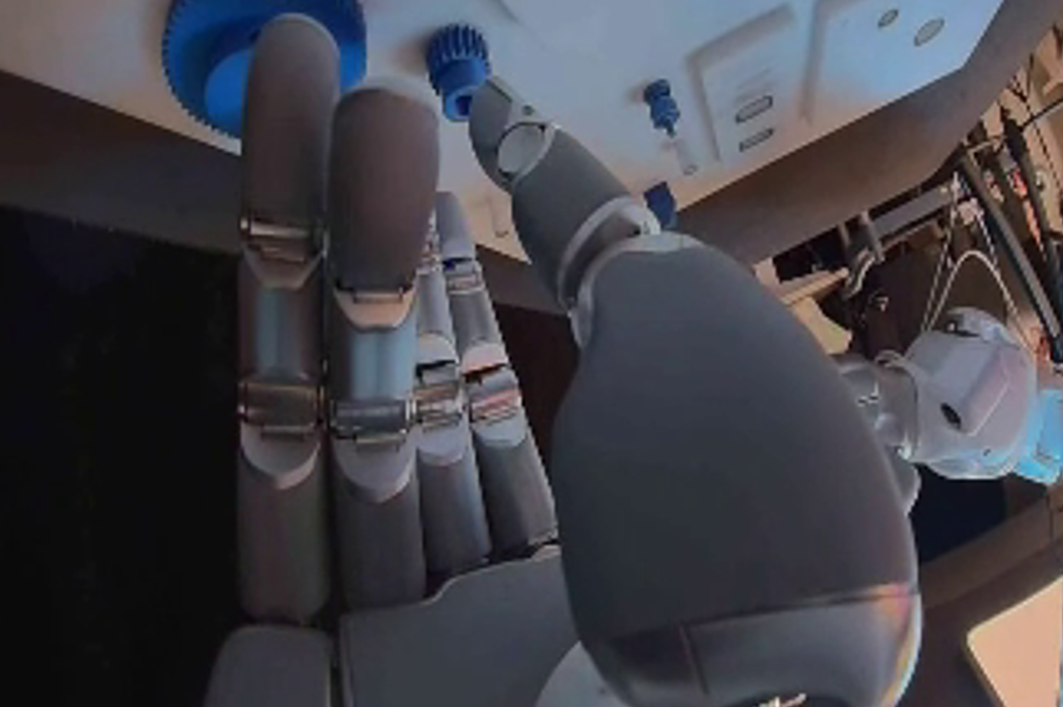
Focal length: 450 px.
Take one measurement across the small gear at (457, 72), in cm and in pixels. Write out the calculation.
Physical span ≈ 2.1 cm
Opposite edges: (429, 78), (491, 66)
Span in pixels = √((491 - 429)² + (78 - 66)²) = 63 px
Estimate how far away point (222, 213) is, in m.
0.172
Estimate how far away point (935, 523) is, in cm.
211.9
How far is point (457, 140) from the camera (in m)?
0.187
